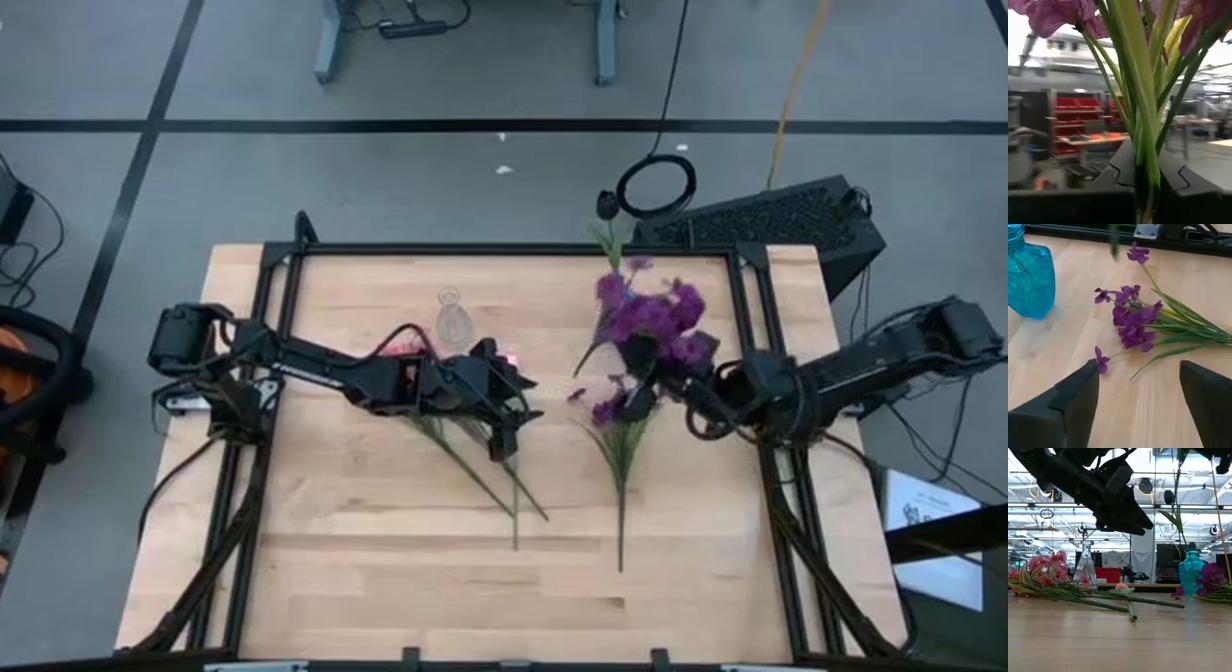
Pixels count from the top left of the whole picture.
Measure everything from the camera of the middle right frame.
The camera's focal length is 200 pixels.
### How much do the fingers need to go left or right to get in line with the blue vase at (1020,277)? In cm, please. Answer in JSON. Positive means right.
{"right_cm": -13.3}

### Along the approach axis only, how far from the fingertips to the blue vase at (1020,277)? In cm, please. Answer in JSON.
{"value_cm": 15.7}

